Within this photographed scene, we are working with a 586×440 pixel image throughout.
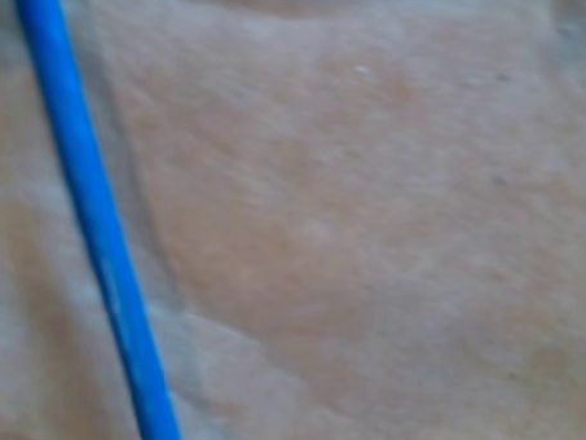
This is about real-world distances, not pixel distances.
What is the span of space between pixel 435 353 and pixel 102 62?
0.08m

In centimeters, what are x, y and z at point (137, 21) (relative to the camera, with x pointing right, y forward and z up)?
(-2.5, 12.7, 3.2)

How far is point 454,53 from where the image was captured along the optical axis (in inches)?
5.39

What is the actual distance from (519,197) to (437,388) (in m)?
0.04

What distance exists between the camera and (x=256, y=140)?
0.13 meters

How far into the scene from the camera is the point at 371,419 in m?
0.15

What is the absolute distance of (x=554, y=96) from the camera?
14.0 centimetres

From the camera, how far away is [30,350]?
135 mm

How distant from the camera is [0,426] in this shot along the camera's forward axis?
13.6cm

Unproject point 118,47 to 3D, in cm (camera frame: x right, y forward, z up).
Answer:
(-2.9, 12.8, 2.8)

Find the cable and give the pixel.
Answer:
[93, 250]

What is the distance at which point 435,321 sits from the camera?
144 mm

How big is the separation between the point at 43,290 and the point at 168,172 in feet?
0.10

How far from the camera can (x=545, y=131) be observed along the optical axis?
0.463 ft

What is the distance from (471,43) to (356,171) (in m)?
0.03
